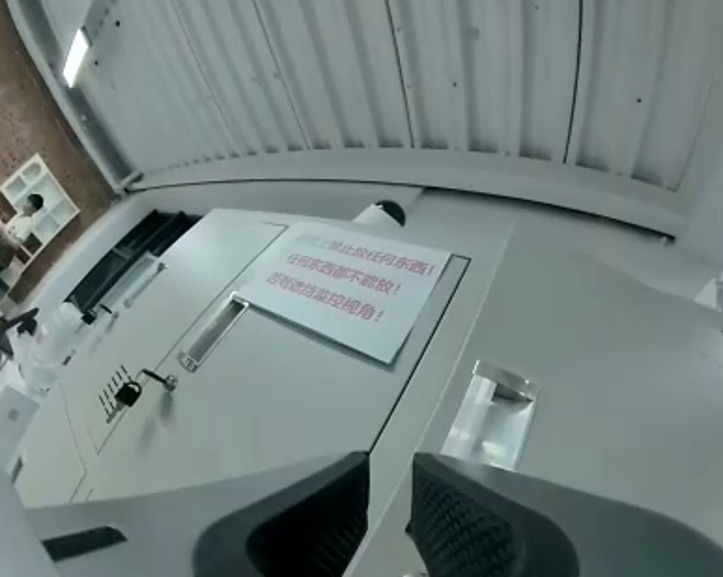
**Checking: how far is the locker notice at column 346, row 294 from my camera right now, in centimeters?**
30.0cm

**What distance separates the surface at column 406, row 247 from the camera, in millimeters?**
330mm

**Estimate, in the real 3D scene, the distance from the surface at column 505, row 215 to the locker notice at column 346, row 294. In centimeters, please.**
101.4cm

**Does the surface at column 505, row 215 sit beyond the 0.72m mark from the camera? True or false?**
true

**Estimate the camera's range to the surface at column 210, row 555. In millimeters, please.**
38mm

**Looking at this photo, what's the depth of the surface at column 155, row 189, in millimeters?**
3128mm

